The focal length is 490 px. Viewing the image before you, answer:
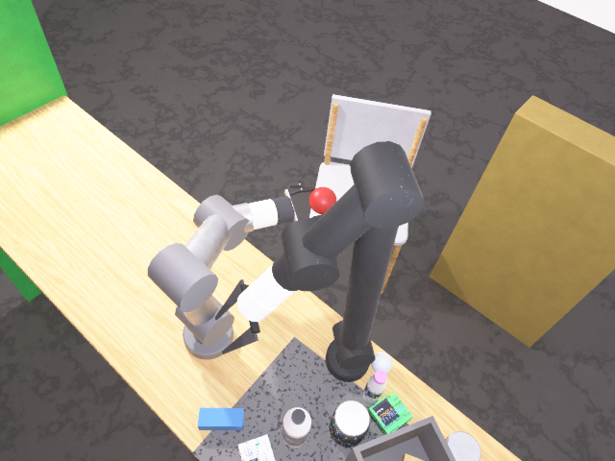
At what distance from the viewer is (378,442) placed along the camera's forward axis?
1056mm

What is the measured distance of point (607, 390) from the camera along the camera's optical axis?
89.11 inches

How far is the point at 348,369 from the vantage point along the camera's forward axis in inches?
48.72

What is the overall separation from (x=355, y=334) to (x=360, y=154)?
496mm

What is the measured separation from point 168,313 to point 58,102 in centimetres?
100.4

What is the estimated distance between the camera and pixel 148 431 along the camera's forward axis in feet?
6.581

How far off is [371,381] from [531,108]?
3.793 feet

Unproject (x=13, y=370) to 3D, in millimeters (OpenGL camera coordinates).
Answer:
(-1272, -606, -2113)

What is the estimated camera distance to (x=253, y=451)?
43.66 inches

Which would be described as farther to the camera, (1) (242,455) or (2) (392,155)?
(1) (242,455)

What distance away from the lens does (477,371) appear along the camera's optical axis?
2271 millimetres

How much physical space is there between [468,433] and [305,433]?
0.403 metres

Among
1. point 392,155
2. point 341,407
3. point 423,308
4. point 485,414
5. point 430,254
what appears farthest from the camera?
point 430,254

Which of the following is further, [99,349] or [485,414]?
[485,414]

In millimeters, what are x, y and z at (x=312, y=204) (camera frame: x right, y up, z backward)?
(14, 70, -1291)

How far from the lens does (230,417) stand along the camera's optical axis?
1148 mm

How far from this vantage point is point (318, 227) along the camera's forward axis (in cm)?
78.9
